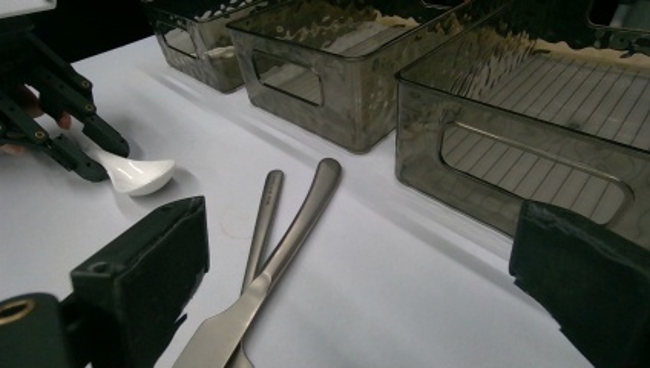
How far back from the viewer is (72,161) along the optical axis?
0.814 ft

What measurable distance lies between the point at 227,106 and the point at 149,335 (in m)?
0.299

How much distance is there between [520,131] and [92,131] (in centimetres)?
30.0

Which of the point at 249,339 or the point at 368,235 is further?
the point at 368,235

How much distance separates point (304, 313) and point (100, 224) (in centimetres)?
16.6

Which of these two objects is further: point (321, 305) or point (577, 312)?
point (321, 305)

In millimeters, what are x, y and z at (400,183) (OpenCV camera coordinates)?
(52, -1, 228)

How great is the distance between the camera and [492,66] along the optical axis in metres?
0.282

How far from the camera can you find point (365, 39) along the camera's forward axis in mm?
426

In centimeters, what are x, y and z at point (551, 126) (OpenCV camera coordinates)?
(9.3, -2.4, 13.6)

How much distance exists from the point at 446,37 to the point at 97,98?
0.387m

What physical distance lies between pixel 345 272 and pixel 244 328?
5.9 centimetres

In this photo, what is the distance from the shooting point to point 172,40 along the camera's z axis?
1.266 feet

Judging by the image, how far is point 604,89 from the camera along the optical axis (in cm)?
28.4

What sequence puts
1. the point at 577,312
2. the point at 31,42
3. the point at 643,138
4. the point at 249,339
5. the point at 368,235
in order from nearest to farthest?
the point at 577,312
the point at 249,339
the point at 368,235
the point at 643,138
the point at 31,42

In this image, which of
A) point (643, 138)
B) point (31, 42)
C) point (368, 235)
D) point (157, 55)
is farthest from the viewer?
point (157, 55)

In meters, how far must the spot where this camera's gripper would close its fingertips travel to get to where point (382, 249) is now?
0.088

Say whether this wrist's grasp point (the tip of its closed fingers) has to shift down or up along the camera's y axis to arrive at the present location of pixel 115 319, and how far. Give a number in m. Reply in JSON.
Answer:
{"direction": "down", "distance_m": 0.017}

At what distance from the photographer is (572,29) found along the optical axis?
0.320 metres

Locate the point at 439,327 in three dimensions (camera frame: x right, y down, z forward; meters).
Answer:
(0.054, 0.067, 0.156)

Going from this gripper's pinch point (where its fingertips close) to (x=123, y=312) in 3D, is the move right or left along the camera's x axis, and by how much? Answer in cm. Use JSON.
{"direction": "left", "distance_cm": 4.4}

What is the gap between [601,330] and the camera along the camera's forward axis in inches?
2.44

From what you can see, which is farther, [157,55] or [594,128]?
[157,55]

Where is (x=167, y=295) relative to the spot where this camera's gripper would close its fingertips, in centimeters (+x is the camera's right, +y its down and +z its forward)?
(-4.2, 1.7, -4.1)

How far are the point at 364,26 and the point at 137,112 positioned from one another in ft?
0.991

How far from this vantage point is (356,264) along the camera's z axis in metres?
0.186

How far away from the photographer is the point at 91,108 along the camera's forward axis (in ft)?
0.874
